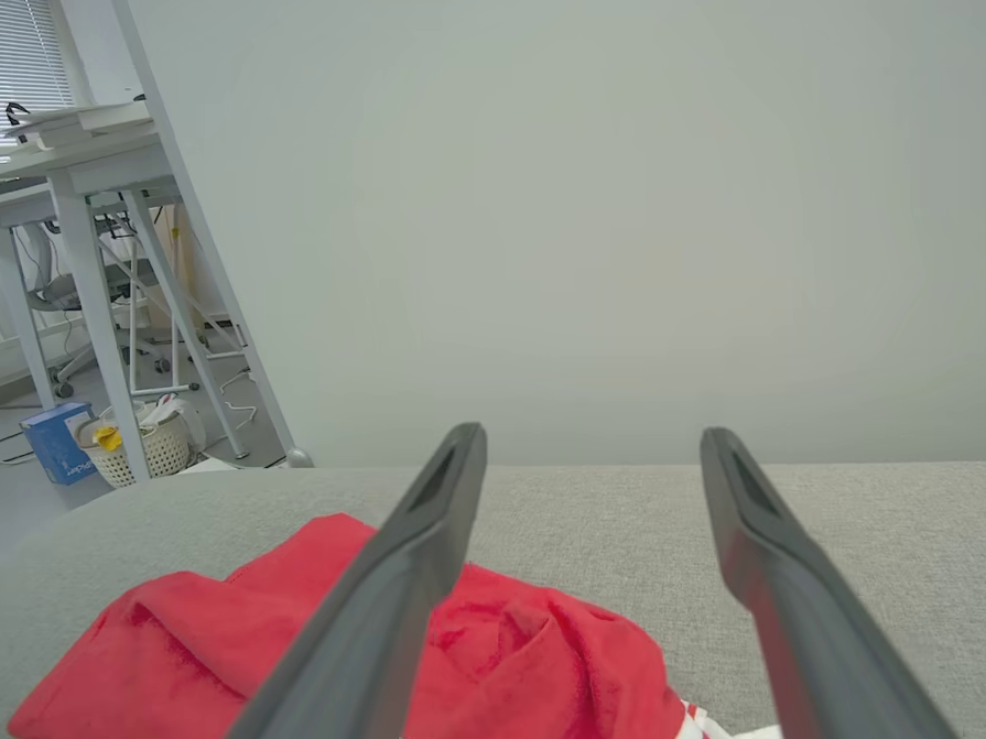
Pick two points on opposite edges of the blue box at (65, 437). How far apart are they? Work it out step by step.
Physical size: about 19.8 cm
Edge pixels: (53, 409), (82, 479)
Apparent size = sqrt((82 - 53)^2 + (479 - 409)^2) = 76 px
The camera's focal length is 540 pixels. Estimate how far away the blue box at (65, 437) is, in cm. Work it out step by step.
Depth = focal length * physical size / apparent size = 540 * 19.8 / 76 = 140.7 cm
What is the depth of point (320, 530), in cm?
35.8
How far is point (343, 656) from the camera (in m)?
0.06
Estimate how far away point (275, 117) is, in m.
0.60
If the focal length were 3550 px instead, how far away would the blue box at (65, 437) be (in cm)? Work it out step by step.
Depth = focal length * physical size / apparent size = 3550 * 19.8 / 76 = 924.9 cm
